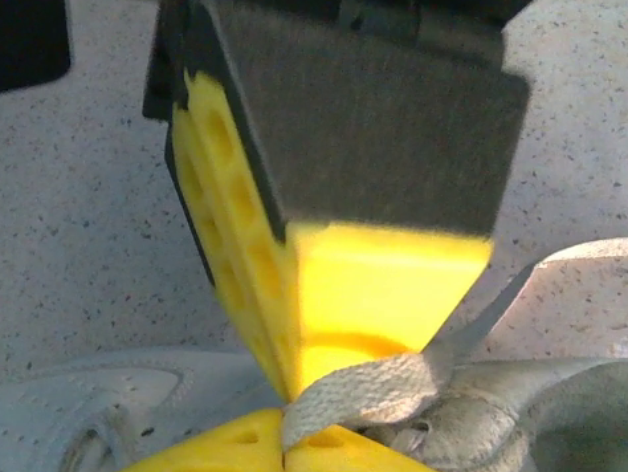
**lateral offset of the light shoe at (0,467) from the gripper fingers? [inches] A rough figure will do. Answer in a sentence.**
I need to move sideways to line up with the light shoe at (0,467), and the move is 3 inches to the left.

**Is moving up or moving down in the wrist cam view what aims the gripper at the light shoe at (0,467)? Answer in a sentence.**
In this camera frame, the fingers aim at the light shoe at (0,467) once they move down.

